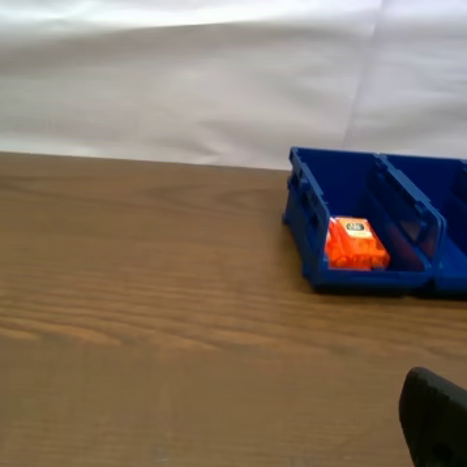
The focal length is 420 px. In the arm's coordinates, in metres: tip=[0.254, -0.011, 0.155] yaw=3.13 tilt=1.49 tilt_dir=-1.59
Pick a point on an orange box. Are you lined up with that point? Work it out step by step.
Orange box: pixel (355, 249)
Spot straight below the gripper: below the image
Error right in the image ≈ 0.144 m
Error up in the image ≈ 0.260 m
Image right, in the arm's axes = (cos(yaw), sin(yaw)) = (cos(3.13), sin(3.13)) = (-1.000, 0.012)
Image up, in the arm's axes = (-sin(yaw), cos(yaw)) = (-0.012, -1.000)
Move = error right × image right + error up × image up = 0.144 × (-1.000, 0.012) + 0.260 × (-0.012, -1.000) = (-0.147, -0.258) m
New position = tip + move = (0.254, -0.011) + (-0.147, -0.258) = (0.107, -0.269) m
Length of the move = √((-0.147)² + (-0.258)²) = 0.297 m
Lined up (within 0.02 m)? 0.297 ≥ 0.02, so no
